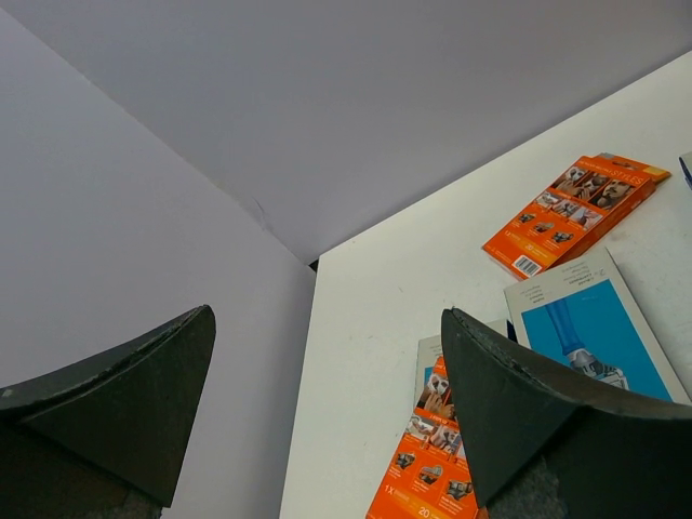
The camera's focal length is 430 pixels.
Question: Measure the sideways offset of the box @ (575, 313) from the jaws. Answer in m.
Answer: right by 0.229 m

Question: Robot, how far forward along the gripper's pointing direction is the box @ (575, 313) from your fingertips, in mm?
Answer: 146 mm

